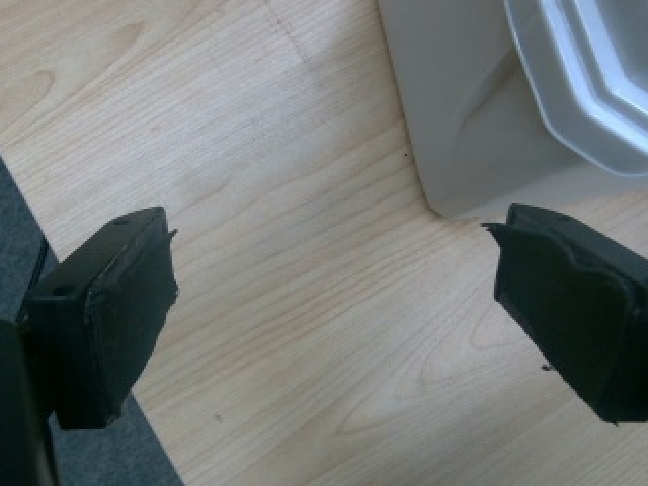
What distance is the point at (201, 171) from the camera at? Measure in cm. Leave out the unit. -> 20.9
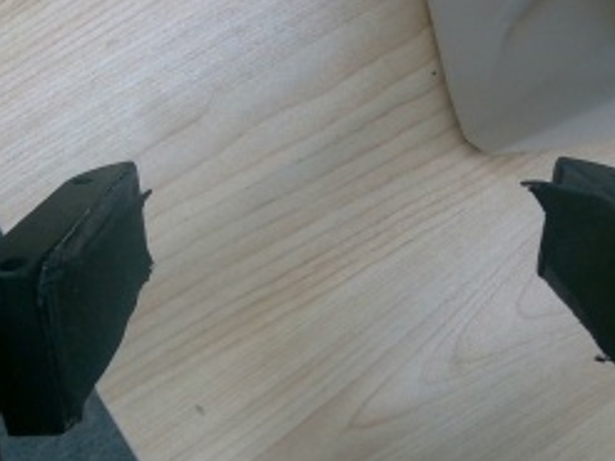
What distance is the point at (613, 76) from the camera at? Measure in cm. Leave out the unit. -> 11.4
